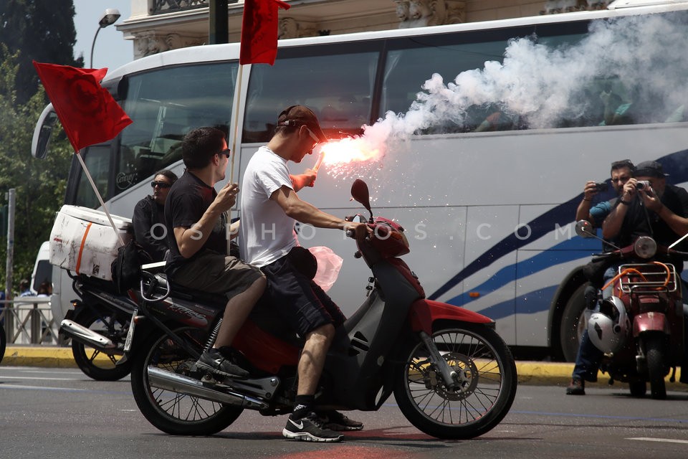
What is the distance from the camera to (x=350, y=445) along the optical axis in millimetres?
5477

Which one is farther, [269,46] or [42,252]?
[42,252]

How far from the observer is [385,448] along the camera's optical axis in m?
5.36

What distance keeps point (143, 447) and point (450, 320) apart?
1.61 meters

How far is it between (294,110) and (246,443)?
169cm

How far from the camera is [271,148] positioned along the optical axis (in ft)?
19.2

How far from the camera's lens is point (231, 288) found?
18.8 ft

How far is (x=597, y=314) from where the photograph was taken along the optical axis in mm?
8055

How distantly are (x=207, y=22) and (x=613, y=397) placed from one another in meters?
20.0

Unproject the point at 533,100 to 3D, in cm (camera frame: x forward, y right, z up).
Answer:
(1098, 182, 124)

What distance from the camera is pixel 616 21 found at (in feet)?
34.8

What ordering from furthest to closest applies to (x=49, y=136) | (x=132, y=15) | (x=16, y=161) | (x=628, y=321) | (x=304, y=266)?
1. (x=16, y=161)
2. (x=132, y=15)
3. (x=49, y=136)
4. (x=628, y=321)
5. (x=304, y=266)

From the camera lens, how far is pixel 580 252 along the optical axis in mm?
10781

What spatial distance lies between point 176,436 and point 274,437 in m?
0.51

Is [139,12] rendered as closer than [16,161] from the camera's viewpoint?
Yes

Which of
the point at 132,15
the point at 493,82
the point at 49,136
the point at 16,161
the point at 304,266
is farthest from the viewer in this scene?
the point at 16,161

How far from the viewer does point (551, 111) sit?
10.9 meters

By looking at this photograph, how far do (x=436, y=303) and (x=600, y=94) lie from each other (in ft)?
18.5

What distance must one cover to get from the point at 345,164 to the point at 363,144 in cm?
119

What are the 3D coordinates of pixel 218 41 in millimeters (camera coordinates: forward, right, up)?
(13828, -1524, 2270)

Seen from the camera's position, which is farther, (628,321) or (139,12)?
(139,12)

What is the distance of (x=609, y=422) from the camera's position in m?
6.54

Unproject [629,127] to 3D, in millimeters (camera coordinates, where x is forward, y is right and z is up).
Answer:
(10562, 2642, 945)
